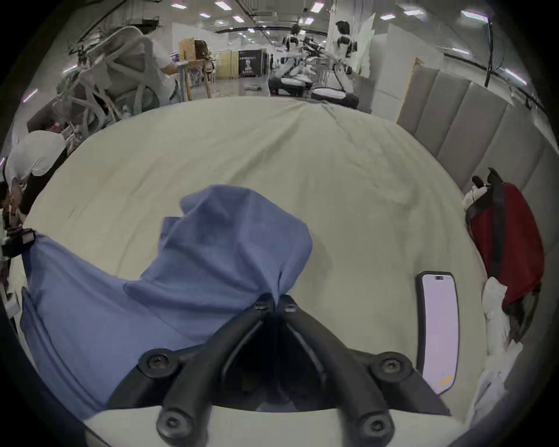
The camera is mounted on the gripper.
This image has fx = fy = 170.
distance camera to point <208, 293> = 4.4 in
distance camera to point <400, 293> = 5.4 in
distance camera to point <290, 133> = 12.7 in
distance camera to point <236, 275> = 4.8 in
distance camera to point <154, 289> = 4.0 in
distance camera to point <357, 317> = 4.9 in
